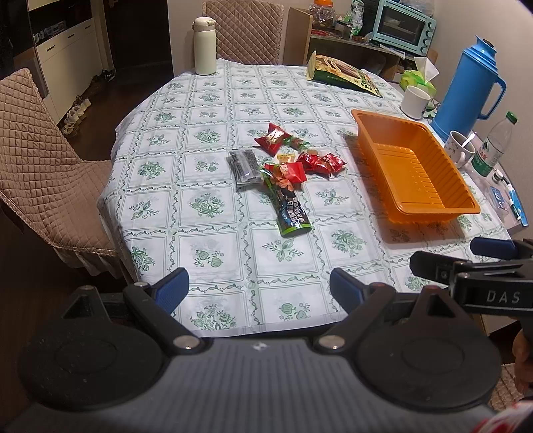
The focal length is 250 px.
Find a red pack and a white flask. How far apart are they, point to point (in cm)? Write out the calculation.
Red pack: pixel (272, 140), depth ≈ 43.8 cm
White flask: pixel (204, 38), depth ≈ 57.3 cm
Gap in the image plane ≈ 40.8 cm
Depth gap = 57.3 - 43.8 = 13.5 cm
Total distance = √(gap in the image plane² + depth gap²) = √(40.8² + 13.5²) = 43.0 cm
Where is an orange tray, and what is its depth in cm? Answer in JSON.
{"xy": [422, 187], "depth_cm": 43.1}
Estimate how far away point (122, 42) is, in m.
2.19
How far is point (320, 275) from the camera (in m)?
0.31
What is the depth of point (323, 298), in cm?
29.2
